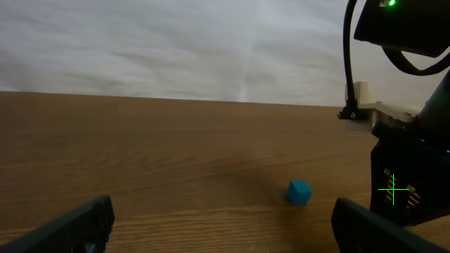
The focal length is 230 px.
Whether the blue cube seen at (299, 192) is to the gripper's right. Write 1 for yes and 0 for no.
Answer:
1
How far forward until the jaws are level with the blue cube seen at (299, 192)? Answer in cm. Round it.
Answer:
In the gripper's forward direction, the gap from the tips to the blue cube seen at (299, 192) measures 20 centimeters.
